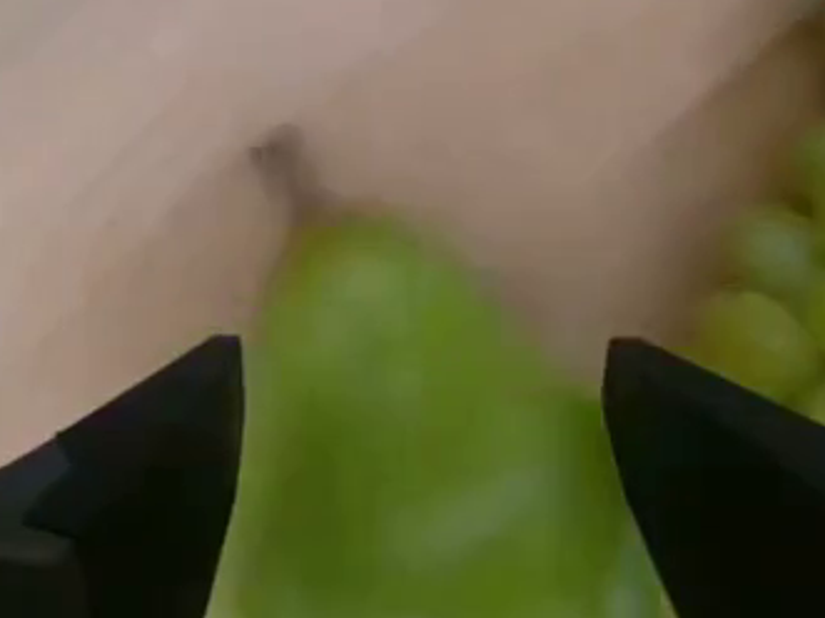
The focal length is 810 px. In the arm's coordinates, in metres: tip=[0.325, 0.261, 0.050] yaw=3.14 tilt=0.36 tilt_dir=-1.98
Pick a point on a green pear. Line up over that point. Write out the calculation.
Green pear: at (414, 462)
Spot straight below the gripper: (393, 360)
Gap right in the image ~ 0.002 m
Gap up in the image ~ -0.016 m
Image right, in the arm's axes = (cos(yaw), sin(yaw)) = (cos(3.14), sin(3.14)) = (-1.000, 0.002)
Image up, in the arm's axes = (-sin(yaw), cos(yaw)) = (-0.002, -1.000)
Move = gap right * image right + gap up * image up = 0.002 * (-1.000, 0.002) + (-0.016) * (-0.002, -1.000) = (-0.002, 0.016) m
Goal = tip + move = (0.325, 0.261) + (-0.002, 0.016) = (0.323, 0.277) m
Length of the move = sqrt((-0.002)**2 + 0.016**2) = 0.016 m
Lined up to begin with (within 0.02 m)? 0.016 < 0.02, so yes
